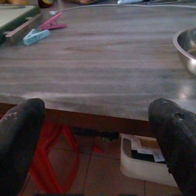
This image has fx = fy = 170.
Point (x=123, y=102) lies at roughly 17.0 centimeters from the camera.
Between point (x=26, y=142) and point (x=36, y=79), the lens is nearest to point (x=26, y=142).
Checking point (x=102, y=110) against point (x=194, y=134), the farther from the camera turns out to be point (x=102, y=110).
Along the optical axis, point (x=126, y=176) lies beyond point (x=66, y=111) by 66.2 centimeters.
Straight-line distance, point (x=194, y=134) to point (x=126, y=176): 86.6 centimeters.
